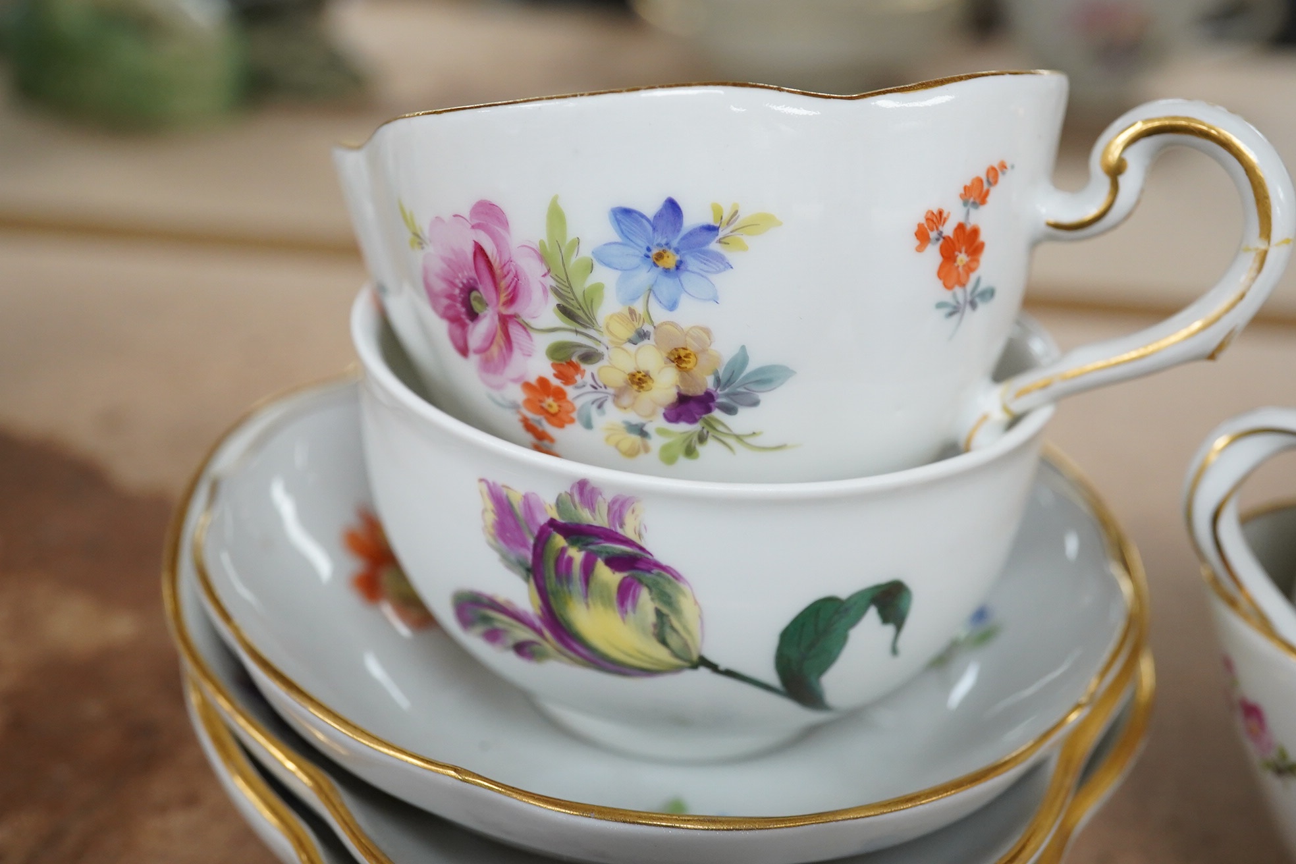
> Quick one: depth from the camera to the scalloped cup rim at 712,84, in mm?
195 millimeters, roughly.
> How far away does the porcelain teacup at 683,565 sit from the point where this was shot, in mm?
Close to 207 millimeters.
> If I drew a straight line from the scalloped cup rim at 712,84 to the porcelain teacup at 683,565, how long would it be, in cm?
Straight line: 6.2 centimeters.
